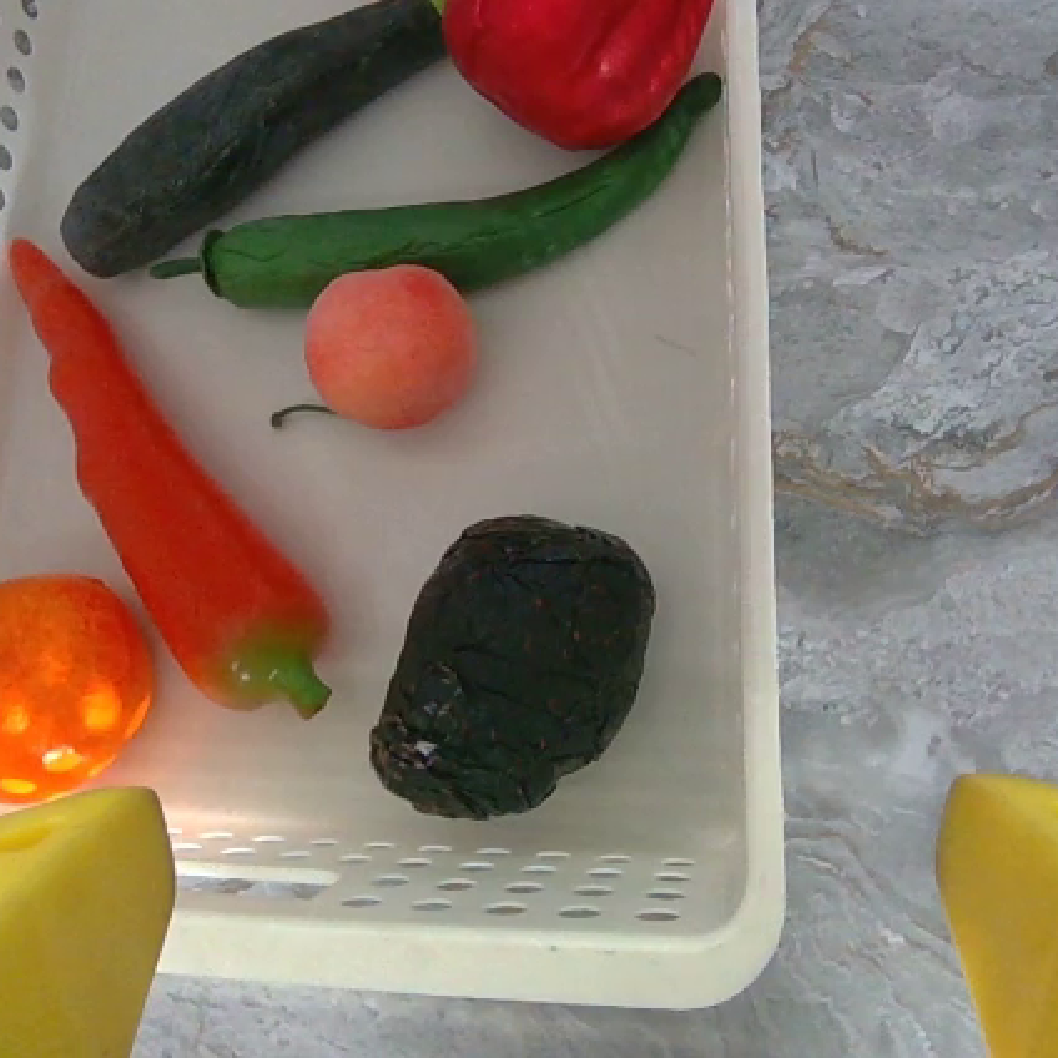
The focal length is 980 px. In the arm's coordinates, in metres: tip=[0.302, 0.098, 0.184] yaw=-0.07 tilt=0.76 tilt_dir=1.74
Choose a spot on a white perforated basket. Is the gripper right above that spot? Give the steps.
White perforated basket: at (754, 487)
Spot straight below the gripper: (701, 780)
Gap right in the picture ≈ 0.020 m
Gap up in the picture ≈ 0.054 m
Picture right, in the arm's axes = (cos(yaw), sin(yaw)) = (cos(-0.07), sin(-0.07)) = (0.998, -0.070)
Picture up, in the arm's axes = (-sin(yaw), cos(yaw)) = (0.070, 0.998)
Move = gap right × picture right + gap up × picture up = 0.020 × (0.998, -0.070) + 0.054 × (0.070, 0.998) = (0.024, 0.052) m
New position = tip + move = (0.302, 0.098) + (0.024, 0.052) = (0.326, 0.150) m
Length of the move = √(0.024² + 0.052²) = 0.057 m
Lined up (within 0.02 m)? 0.057 ≥ 0.02, so no
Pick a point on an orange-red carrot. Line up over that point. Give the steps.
Orange-red carrot: at (158, 487)
Spot straight below the gripper: (701, 780)
Gap right in the picture ≈ -0.143 m
Gap up in the picture ≈ 0.080 m
Picture right, in the arm's axes = (cos(yaw), sin(yaw)) = (cos(-0.07), sin(-0.07)) = (0.998, -0.070)
Picture up, in the arm's axes = (-sin(yaw), cos(yaw)) = (0.070, 0.998)
Move = gap right × picture right + gap up × picture up = -0.143 × (0.998, -0.070) + 0.080 × (0.070, 0.998) = (-0.137, 0.090) m
New position = tip + move = (0.302, 0.098) + (-0.137, 0.090) = (0.165, 0.188) m
Length of the move = √((-0.137)² + 0.090²) = 0.164 m
Already lined up (within 0.02 m)? 0.164 ≥ 0.02, so no
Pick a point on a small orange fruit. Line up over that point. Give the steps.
Small orange fruit: at (28, 684)
Spot straight below the gripper: (701, 780)
Gap right in the picture ≈ -0.165 m
Gap up in the picture ≈ 0.026 m
Picture right, in the arm's axes = (cos(yaw), sin(yaw)) = (cos(-0.07), sin(-0.07)) = (0.998, -0.070)
Picture up, in the arm's axes = (-sin(yaw), cos(yaw)) = (0.070, 0.998)
Move = gap right × picture right + gap up × picture up = -0.165 × (0.998, -0.070) + 0.026 × (0.070, 0.998) = (-0.163, 0.037) m
New position = tip + move = (0.302, 0.098) + (-0.163, 0.037) = (0.139, 0.135) m
Length of the move = √((-0.163)² + 0.037²) = 0.167 m
Already lined up (within 0.02 m)? 0.167 ≥ 0.02, so no
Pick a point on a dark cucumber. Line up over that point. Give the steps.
Dark cucumber: at (243, 121)
Spot straight below the gripper: (701, 780)
Gap right in the picture ≈ -0.122 m
Gap up in the picture ≈ 0.191 m
Picture right, in the arm's axes = (cos(yaw), sin(yaw)) = (cos(-0.07), sin(-0.07)) = (0.998, -0.070)
Picture up, in the arm's axes = (-sin(yaw), cos(yaw)) = (0.070, 0.998)
Move = gap right × picture right + gap up × picture up = -0.122 × (0.998, -0.070) + 0.191 × (0.070, 0.998) = (-0.108, 0.199) m
New position = tip + move = (0.302, 0.098) + (-0.108, 0.199) = (0.194, 0.297) m
Length of the move = √((-0.108)² + 0.199²) = 0.226 m
Already lined up (within 0.02 m)? 0.226 ≥ 0.02, so no
